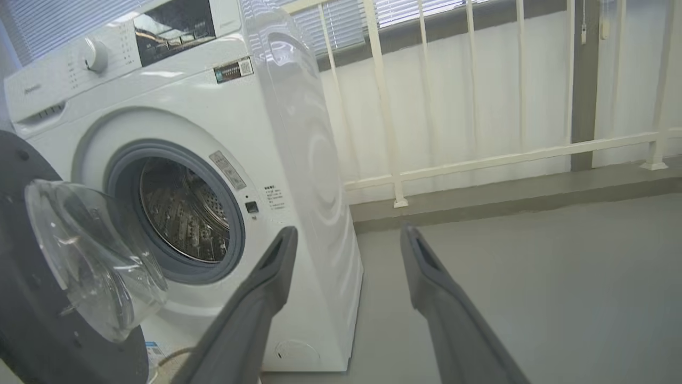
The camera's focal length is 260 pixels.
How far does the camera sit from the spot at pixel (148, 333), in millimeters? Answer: Approximately 656 mm.
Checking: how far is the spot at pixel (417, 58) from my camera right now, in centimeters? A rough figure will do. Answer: Approximately 113 cm.
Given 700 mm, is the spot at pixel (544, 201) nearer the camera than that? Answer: No.
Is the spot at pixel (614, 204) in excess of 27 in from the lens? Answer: Yes.
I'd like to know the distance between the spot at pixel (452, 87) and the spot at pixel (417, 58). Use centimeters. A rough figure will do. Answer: Approximately 19 cm.
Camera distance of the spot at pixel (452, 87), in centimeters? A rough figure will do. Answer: Approximately 114 cm.
